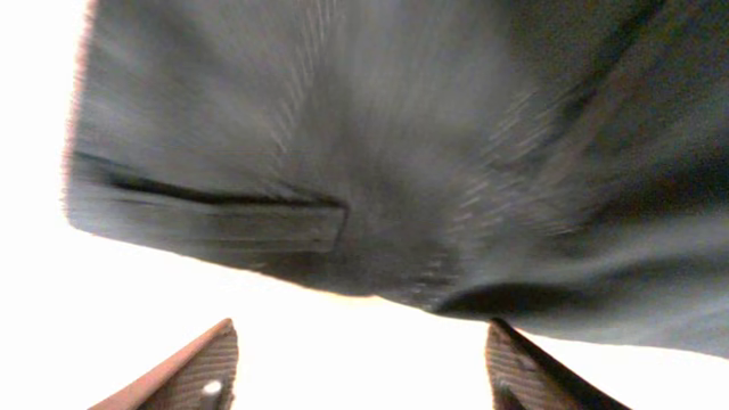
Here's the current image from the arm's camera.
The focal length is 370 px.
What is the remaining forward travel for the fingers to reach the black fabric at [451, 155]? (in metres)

approx. 0.025 m

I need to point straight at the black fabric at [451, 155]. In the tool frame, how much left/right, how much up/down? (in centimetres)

right: 2.4 cm; up: 4.0 cm

